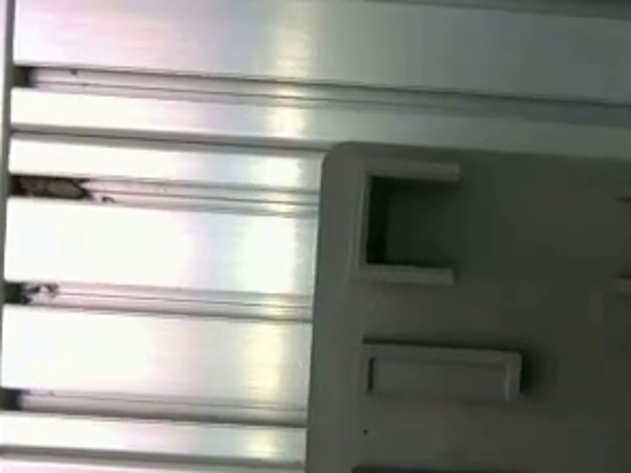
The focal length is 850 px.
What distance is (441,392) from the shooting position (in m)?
0.294

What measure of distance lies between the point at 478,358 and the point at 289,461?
0.270 ft

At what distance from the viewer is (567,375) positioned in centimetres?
29.9

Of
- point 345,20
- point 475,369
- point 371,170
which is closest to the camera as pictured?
point 371,170

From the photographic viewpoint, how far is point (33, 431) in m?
0.328

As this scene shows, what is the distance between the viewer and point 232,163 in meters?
0.319

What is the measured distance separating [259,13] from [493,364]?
15.2cm

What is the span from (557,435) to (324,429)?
0.280ft

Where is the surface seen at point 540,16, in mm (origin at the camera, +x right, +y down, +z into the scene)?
(82, -81, 305)

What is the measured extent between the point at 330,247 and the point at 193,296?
0.055 metres

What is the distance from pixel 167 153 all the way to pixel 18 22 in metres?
0.071

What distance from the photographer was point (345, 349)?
0.308 metres

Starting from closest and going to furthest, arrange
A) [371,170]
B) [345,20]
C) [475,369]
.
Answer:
[371,170] < [475,369] < [345,20]

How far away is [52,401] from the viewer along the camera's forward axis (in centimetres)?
32.7

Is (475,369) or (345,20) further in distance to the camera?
(345,20)

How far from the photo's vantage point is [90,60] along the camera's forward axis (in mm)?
324

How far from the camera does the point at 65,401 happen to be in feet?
1.071

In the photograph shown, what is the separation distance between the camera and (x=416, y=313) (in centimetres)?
30.5

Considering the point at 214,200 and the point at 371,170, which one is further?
the point at 214,200

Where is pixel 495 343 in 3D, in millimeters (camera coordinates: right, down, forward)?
(66, 39, 302)

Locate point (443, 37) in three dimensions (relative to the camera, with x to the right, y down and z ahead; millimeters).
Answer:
(47, -73, 309)

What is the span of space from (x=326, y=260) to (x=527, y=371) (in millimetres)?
84
